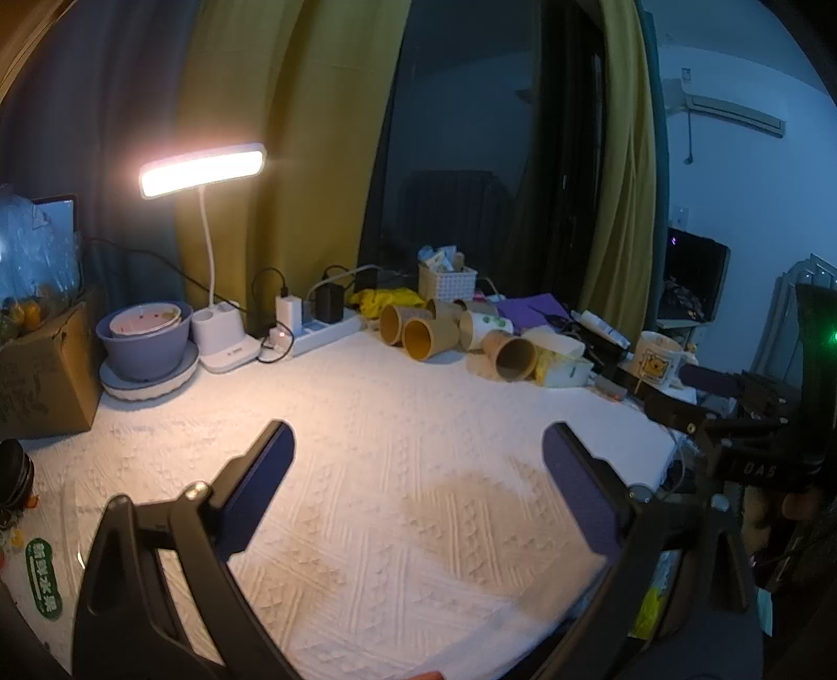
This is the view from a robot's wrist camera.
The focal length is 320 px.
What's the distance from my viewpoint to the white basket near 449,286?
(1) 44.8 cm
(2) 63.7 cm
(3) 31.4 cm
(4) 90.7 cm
2
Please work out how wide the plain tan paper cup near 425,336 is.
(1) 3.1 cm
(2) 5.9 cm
2
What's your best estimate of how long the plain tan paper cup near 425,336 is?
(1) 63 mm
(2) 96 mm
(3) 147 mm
2
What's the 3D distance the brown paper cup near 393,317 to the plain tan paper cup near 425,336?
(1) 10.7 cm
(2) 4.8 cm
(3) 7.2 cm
3
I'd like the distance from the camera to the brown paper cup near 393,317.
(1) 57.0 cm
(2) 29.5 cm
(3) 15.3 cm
1
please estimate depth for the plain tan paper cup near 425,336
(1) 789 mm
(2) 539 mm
2
